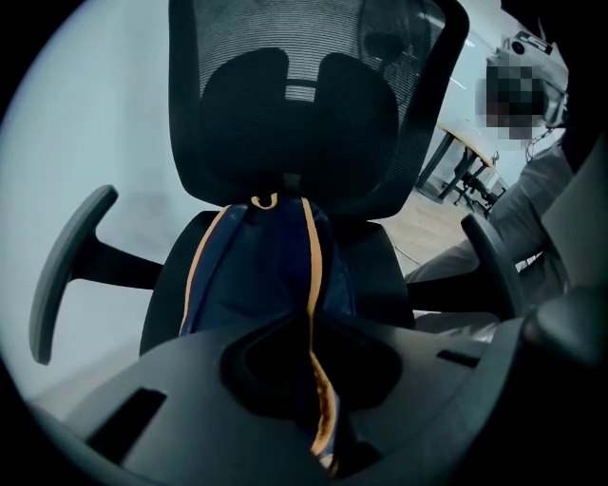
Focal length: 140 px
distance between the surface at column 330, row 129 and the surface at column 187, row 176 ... 27.9 centimetres
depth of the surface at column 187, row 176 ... 22.4 centimetres
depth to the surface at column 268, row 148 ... 20.2 centimetres
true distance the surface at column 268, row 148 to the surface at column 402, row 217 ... 114.9 centimetres
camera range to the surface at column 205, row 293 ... 16.5 centimetres
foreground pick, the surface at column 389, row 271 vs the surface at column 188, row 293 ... the surface at column 188, row 293
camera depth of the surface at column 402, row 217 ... 99.5 centimetres
